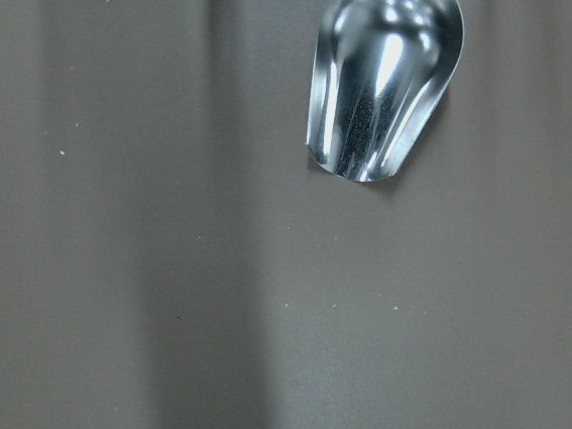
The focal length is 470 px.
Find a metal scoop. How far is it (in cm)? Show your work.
Position in the image: (390, 31)
Opposite edges: (317, 49), (443, 91)
Apparent span = sqrt((443 - 317)**2 + (91 - 49)**2) = 133 px
Actual span ~ 9.1 cm
Depth = focal length * actual span / apparent span = 470 * 9.1 / 133 = 32.2 cm
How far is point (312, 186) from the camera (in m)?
0.348
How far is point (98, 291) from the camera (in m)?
0.346
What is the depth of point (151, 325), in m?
0.347
